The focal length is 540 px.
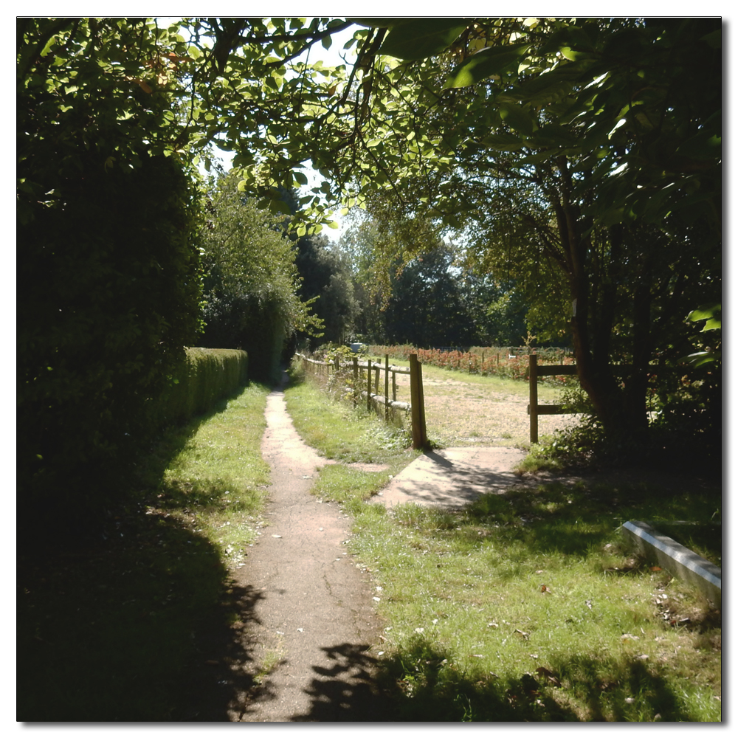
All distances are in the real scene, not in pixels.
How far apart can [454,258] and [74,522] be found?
32.3ft

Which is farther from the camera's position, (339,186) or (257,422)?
(257,422)

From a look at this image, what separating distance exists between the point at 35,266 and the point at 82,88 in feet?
4.26

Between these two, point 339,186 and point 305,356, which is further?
point 305,356

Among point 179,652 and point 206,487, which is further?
point 206,487

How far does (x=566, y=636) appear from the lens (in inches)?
128

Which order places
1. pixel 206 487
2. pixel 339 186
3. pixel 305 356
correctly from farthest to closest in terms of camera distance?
pixel 305 356 > pixel 206 487 > pixel 339 186

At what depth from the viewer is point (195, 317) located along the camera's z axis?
5.55 metres

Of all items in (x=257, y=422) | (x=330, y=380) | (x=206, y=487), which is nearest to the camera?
(x=206, y=487)

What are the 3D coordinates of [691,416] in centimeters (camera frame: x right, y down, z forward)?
(445, 66, 743)

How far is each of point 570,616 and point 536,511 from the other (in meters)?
2.62

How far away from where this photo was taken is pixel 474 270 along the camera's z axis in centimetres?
1024

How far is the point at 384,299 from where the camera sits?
37.1 ft

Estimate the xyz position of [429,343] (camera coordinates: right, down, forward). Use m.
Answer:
(5.46, -2.28, 48.28)

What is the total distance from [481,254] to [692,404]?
4189 millimetres

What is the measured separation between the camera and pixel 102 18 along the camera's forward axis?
4.01 metres

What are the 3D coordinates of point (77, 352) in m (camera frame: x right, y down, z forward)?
(-2.29, -0.13, 4.25)

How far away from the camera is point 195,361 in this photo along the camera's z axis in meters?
11.7

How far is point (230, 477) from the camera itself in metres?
7.57

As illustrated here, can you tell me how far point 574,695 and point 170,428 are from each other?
905 centimetres

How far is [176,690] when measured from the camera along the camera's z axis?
288 centimetres

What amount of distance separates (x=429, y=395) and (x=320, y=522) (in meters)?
14.7

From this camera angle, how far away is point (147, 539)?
507 centimetres
